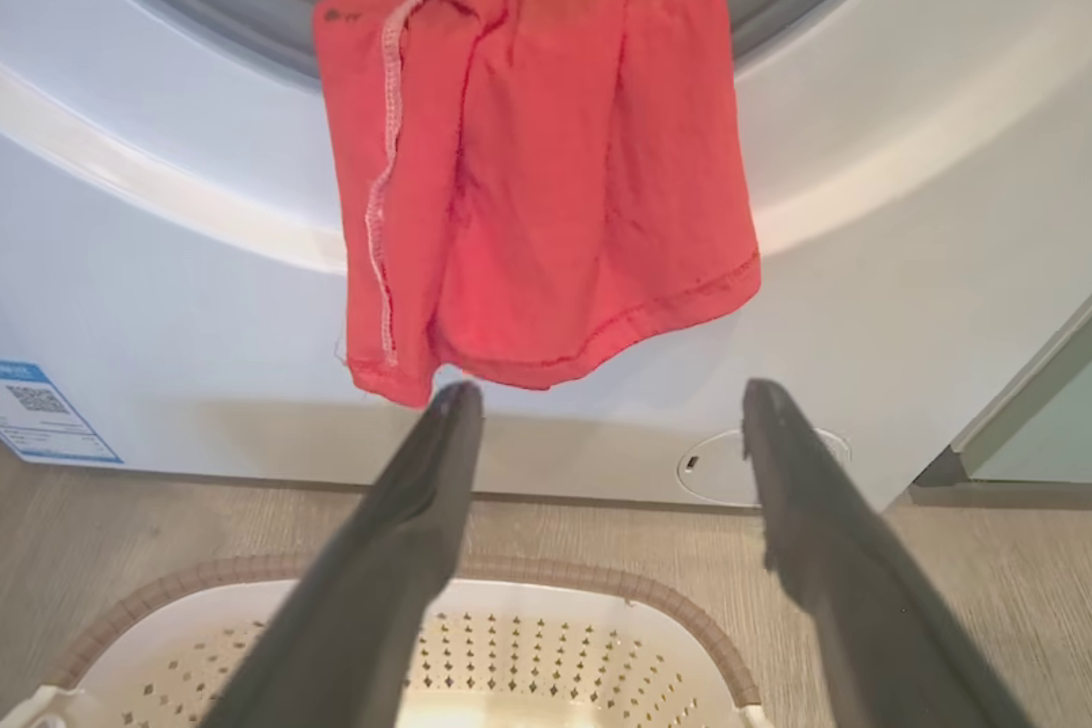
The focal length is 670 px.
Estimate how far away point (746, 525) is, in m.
0.508
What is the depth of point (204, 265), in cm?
29.3
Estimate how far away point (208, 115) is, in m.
0.255
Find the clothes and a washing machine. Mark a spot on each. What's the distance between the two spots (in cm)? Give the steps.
Clothes: pixel (541, 166), depth ≈ 24.3 cm
Washing machine: pixel (988, 194), depth ≈ 26.7 cm
Offset across the image ≈ 17.5 cm
Depth offset = 26.7 - 24.3 = 2.4 cm
Total distance = √(offset across the image² + depth offset²) = √(17.5² + 2.4²) = 17.7 cm
